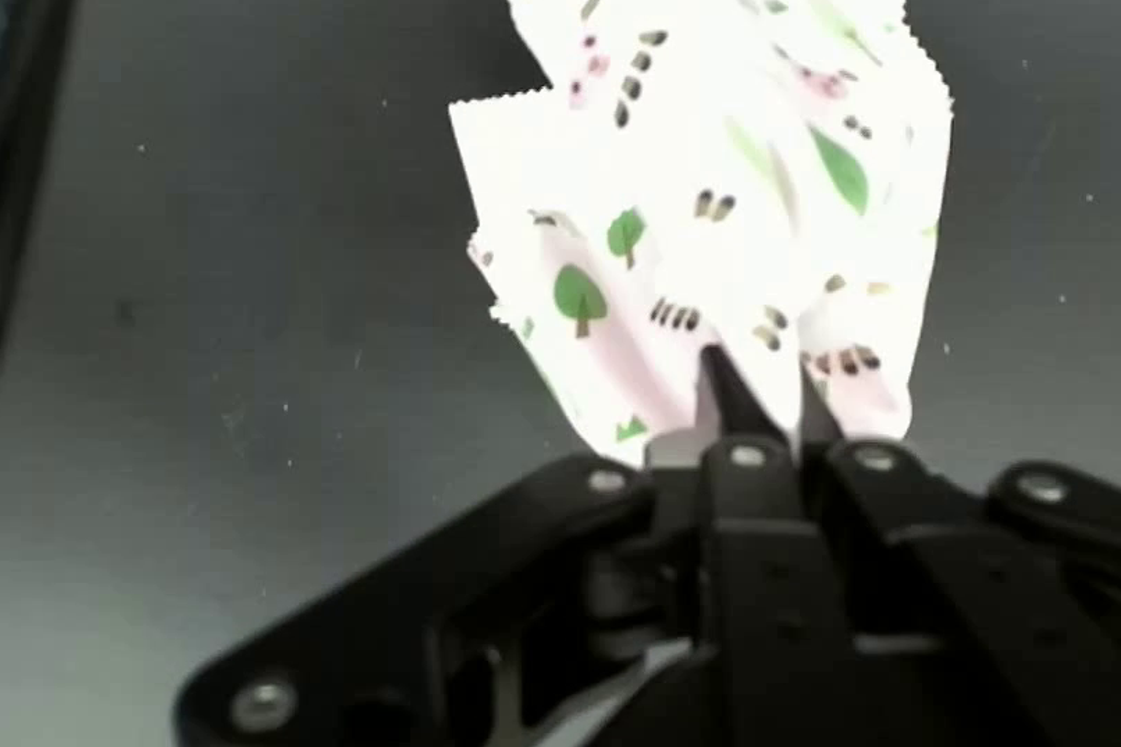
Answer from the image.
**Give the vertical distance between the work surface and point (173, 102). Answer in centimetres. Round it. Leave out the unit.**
0

